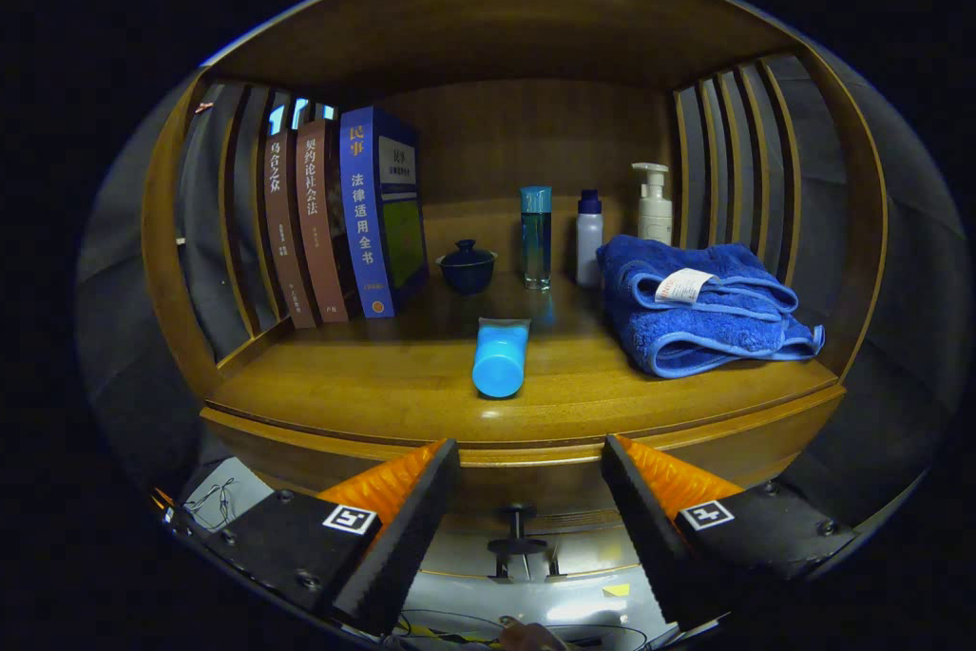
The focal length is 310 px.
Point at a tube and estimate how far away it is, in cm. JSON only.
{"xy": [501, 356], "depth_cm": 16.4}
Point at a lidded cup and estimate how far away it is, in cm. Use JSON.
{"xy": [468, 266], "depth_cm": 33.7}
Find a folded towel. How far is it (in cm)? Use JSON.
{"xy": [702, 320], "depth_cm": 17.8}
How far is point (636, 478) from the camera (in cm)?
9.5
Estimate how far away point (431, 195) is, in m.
0.413
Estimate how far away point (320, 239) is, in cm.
25.5
